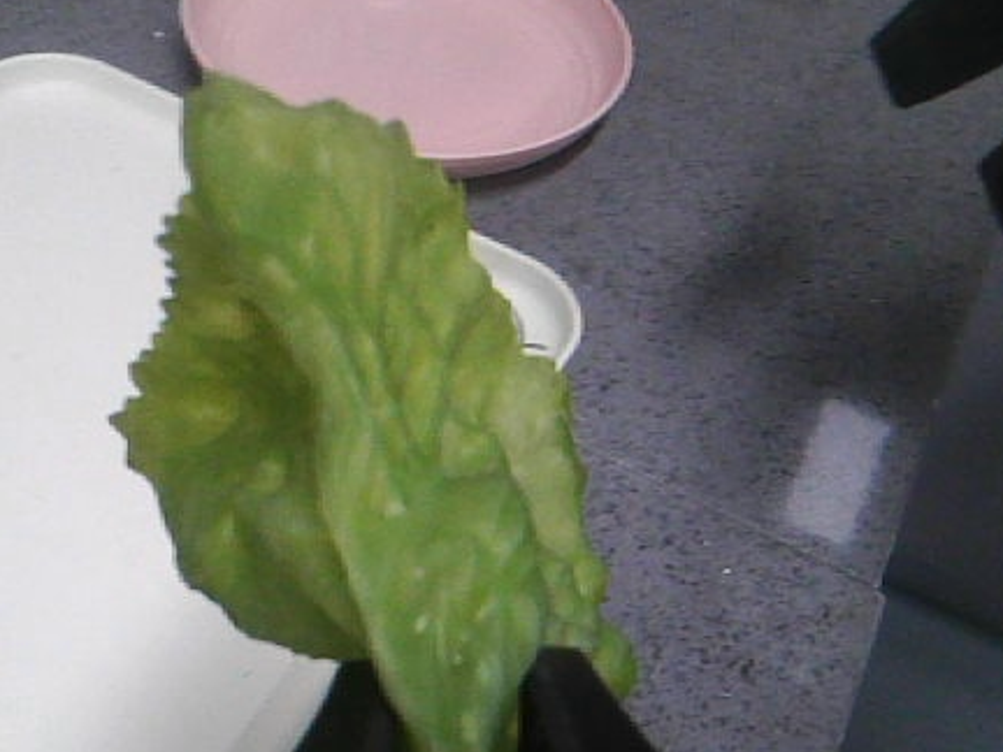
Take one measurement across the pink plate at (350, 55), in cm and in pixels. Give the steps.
Real size ≈ 19.1 cm
Edge pixels: (196, 55), (630, 55)
Apparent size = 630 − 196 = 434 px
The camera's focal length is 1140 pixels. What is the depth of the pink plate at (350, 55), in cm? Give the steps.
Distance from the camera = focal length × real size / apparent size = 1140 × 19.1 / 434 = 50.2 cm
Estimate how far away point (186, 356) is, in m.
0.135
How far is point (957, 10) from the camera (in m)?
0.287
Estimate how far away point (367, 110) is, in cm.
49.9
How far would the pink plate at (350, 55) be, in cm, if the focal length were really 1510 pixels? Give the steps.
Distance from the camera = focal length × real size / apparent size = 1510 × 19.1 / 434 = 66.5 cm
